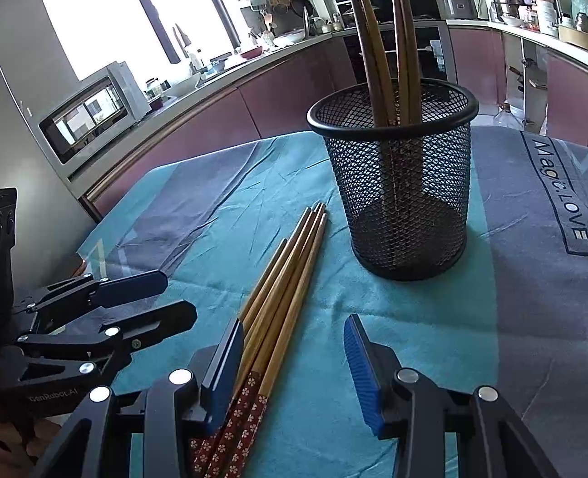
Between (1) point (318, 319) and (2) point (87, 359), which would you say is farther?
(1) point (318, 319)

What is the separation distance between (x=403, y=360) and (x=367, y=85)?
16.1cm

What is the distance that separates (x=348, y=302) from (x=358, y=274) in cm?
2.2

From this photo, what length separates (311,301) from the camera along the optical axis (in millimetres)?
171

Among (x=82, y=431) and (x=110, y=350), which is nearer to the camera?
(x=82, y=431)

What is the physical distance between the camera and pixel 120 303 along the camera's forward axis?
0.546 ft

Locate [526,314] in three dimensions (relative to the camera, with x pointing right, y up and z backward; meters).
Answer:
(0.130, -0.039, -0.111)

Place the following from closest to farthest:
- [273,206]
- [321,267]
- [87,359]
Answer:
[87,359] → [321,267] → [273,206]

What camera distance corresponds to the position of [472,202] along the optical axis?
0.181 m

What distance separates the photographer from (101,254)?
33.2cm

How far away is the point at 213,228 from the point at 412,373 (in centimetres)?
23.3

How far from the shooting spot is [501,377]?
0.312ft

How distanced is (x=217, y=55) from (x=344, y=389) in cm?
230.6

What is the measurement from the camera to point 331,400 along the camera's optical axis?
4.77 inches

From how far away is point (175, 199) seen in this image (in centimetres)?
35.3

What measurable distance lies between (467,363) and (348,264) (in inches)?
3.94

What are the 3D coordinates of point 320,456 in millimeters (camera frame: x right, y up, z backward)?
(13, -101, -101)

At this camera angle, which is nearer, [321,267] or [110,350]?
[110,350]

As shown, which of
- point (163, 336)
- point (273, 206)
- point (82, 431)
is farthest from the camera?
point (273, 206)

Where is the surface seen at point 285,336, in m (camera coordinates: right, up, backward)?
(-0.005, -0.055, -0.153)

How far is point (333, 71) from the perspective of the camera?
6.126ft

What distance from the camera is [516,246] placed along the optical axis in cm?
14.2

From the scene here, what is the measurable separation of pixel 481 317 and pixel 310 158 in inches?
9.36
